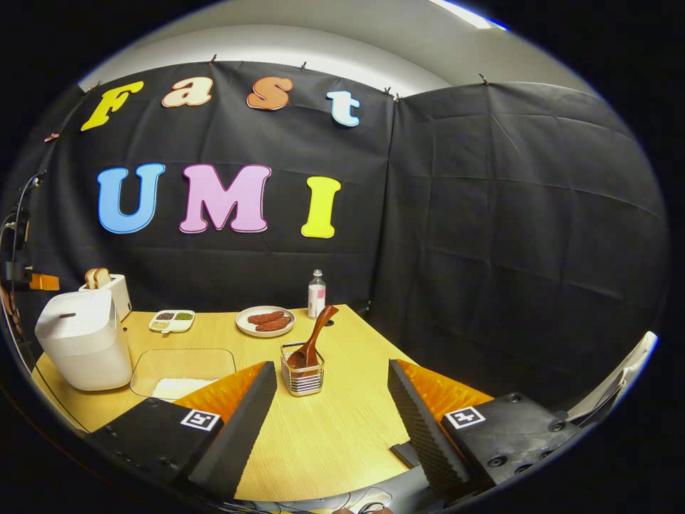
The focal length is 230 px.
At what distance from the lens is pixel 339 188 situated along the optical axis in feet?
3.372

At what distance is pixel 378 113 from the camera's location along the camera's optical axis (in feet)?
3.514

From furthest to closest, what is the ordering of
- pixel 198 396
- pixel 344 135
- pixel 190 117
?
1. pixel 344 135
2. pixel 190 117
3. pixel 198 396

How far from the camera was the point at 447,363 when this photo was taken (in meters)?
0.849

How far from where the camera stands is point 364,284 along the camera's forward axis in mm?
1195

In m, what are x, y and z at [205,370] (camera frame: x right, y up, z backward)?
(-0.320, -0.302, -0.402)

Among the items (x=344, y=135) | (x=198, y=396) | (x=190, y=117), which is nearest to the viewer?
(x=198, y=396)

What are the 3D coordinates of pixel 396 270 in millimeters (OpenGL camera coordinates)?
(267, -77, -1110)

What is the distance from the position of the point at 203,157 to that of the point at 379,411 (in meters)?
1.061

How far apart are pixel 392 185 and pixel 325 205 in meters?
0.405

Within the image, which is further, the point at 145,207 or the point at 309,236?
the point at 309,236

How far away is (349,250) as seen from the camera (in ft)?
3.637

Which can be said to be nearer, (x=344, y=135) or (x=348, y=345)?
(x=348, y=345)

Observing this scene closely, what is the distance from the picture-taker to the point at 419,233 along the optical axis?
102.1cm

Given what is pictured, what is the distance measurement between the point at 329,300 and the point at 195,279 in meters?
0.626

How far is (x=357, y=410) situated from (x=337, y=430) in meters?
0.068

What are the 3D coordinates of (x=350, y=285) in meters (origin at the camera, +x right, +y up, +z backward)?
(0.042, -0.161, -1.150)

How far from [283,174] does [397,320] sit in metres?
0.936

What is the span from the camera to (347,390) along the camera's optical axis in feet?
1.357

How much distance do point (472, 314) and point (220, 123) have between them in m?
1.367

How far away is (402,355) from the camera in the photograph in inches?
22.25

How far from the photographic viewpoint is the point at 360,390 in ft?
1.368

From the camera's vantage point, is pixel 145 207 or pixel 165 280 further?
pixel 165 280
